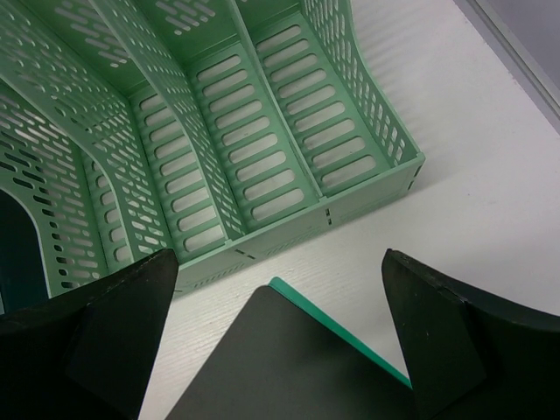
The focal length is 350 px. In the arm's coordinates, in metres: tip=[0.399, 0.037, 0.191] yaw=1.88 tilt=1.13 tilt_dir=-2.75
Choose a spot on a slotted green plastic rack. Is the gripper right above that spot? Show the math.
Slotted green plastic rack: at (219, 131)
Going straight down, the gripper lands at: (317, 282)
Error right in the image ≈ -0.106 m
Error up in the image ≈ 0.171 m
Image right, in the arm's axes = (cos(yaw), sin(yaw)) = (cos(1.88), sin(1.88)) = (-0.304, 0.953)
Image up, in the arm's axes = (-sin(yaw), cos(yaw)) = (-0.953, -0.304)
Move = error right × image right + error up × image up = -0.106 × (-0.304, 0.953) + 0.171 × (-0.953, -0.304) = (-0.131, -0.153) m
Goal = tip + move = (0.399, 0.037) + (-0.131, -0.153) = (0.268, -0.116) m
Length of the move = √((-0.131)² + (-0.153)²) = 0.201 m
Lined up (within 0.02 m)? 0.201 ≥ 0.02, so no
